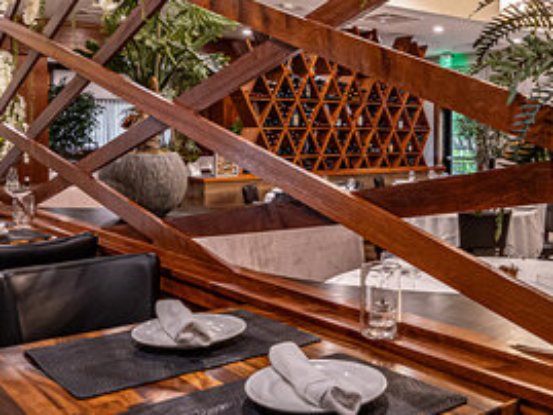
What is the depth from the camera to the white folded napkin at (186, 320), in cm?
150.9
